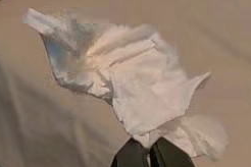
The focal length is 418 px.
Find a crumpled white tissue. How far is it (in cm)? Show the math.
Pixel: (126, 79)
Opposite edges: (109, 103), (160, 34)
Span in the image = √((160 − 109)² + (103 − 34)²) = 86 px
Actual span ≈ 2.6 cm
Depth = focal length × actual span / span in the image = 418 × 2.6 / 86 = 12.6 cm
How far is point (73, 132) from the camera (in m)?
0.532
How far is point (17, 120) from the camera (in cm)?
63.2
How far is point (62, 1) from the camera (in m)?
0.774
